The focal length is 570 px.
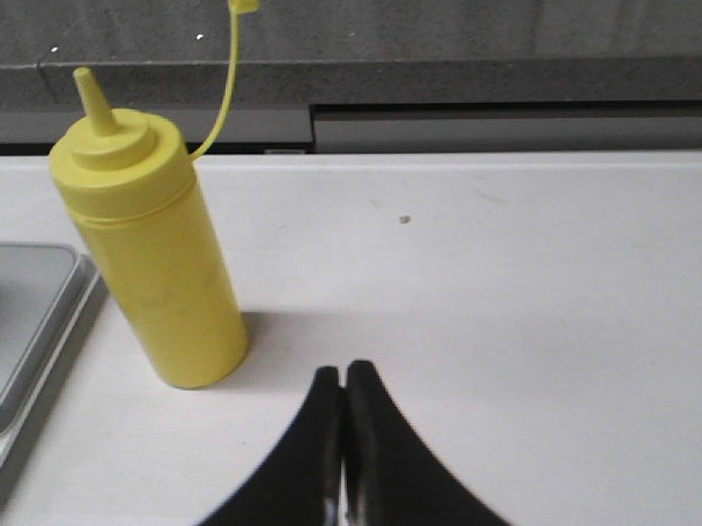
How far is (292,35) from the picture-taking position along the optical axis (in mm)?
496

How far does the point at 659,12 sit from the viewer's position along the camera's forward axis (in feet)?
1.63

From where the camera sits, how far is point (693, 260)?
417 mm

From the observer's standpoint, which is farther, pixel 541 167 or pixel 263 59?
pixel 541 167

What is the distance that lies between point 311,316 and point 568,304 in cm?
17.6

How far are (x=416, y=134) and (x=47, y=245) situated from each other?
0.32m

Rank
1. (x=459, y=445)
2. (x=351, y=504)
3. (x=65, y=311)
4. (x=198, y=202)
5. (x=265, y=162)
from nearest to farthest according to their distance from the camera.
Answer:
(x=351, y=504) < (x=198, y=202) < (x=459, y=445) < (x=65, y=311) < (x=265, y=162)

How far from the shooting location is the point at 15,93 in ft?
1.61

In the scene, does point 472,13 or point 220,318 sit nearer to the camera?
point 220,318

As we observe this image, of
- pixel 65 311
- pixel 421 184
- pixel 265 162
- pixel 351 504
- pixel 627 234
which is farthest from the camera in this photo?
pixel 265 162

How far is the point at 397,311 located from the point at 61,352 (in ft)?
0.75

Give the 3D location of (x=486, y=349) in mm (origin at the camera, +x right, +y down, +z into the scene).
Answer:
(88, 56, 372)

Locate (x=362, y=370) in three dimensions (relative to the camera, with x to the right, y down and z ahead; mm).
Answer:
(2, 21, 110)

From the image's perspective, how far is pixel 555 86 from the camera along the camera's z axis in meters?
0.46

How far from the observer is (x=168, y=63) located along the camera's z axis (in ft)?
1.54

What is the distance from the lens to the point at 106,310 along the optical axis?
40.8 cm

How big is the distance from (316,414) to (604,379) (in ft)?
1.02

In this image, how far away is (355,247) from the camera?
1.454 ft

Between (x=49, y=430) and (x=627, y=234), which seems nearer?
(x=49, y=430)

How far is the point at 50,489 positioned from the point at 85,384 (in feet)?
0.22

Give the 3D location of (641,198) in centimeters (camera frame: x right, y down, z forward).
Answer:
(23.5, -5.3, 46.6)

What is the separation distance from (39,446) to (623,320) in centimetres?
37.1

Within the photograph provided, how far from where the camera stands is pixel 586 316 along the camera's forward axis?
38.7 cm
